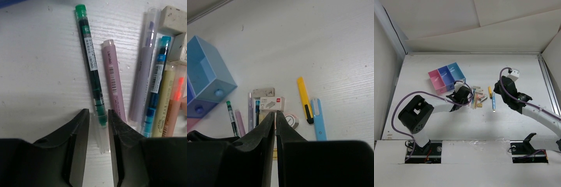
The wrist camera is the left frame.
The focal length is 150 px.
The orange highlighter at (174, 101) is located 8.4 cm from the end effector's fingertips.
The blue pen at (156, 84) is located 6.6 cm from the end effector's fingertips.
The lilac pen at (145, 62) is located 6.8 cm from the end effector's fingertips.
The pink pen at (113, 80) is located 3.5 cm from the end effector's fingertips.
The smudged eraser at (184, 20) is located 12.7 cm from the end effector's fingertips.
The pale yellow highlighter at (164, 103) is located 7.1 cm from the end effector's fingertips.
